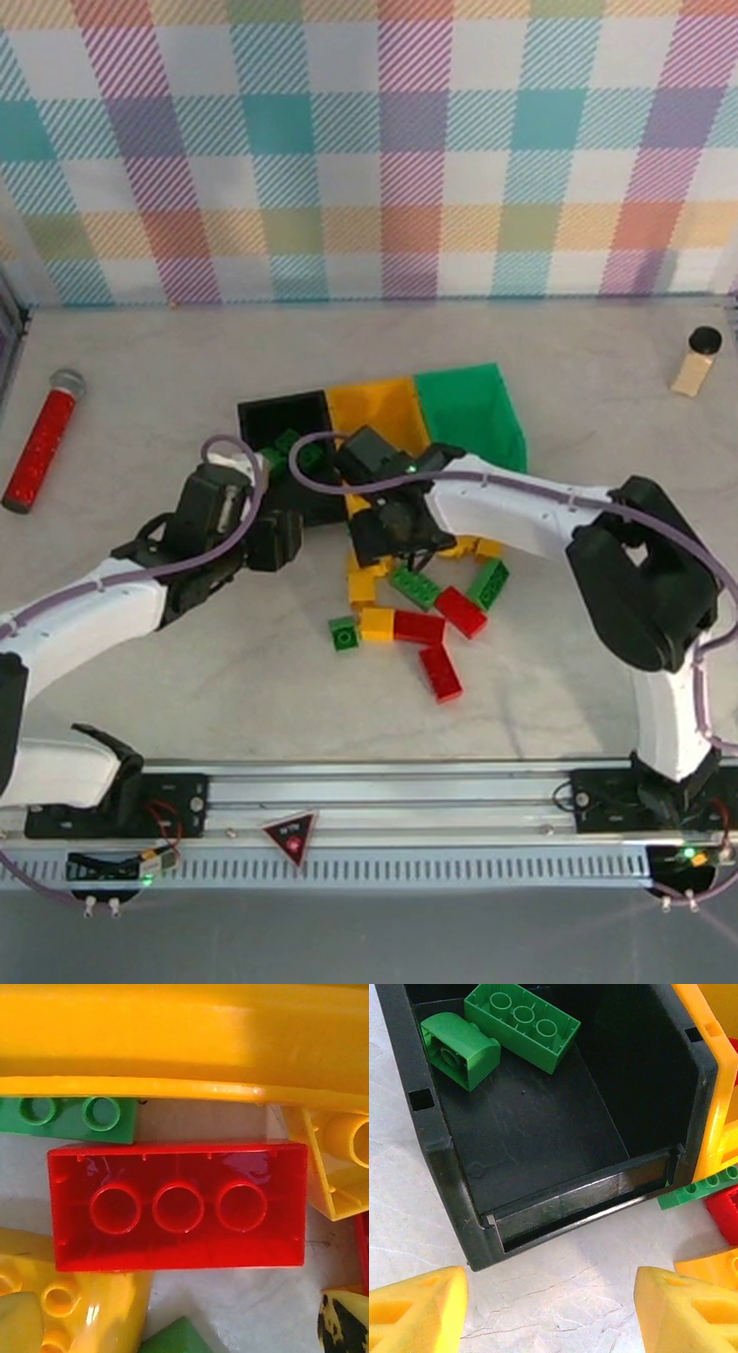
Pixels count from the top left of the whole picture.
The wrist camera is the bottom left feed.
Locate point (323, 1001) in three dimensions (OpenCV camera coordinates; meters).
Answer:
(0.024, -0.029, 0.068)

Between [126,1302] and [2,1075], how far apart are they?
7.0cm

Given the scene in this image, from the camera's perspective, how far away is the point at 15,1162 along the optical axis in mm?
117

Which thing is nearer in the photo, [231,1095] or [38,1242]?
[231,1095]

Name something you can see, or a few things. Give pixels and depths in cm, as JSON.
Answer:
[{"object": "red brick", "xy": [178, 1207], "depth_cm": 10.0}, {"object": "yellow bin", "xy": [158, 1027], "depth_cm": 7.2}]

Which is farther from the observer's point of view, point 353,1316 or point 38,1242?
point 38,1242

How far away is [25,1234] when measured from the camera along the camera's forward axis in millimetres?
118

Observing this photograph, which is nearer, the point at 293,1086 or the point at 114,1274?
the point at 293,1086

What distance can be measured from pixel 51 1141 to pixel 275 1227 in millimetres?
69

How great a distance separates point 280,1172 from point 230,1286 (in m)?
0.05

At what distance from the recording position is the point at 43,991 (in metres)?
0.07

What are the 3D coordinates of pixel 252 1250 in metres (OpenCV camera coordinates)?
(0.018, 0.021, 0.103)

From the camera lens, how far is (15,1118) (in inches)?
3.78

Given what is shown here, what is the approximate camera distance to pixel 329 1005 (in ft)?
0.23

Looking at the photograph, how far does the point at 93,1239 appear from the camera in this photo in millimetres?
101

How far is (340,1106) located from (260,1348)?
0.282 ft

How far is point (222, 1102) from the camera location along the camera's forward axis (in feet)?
0.38

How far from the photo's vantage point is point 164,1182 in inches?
3.87
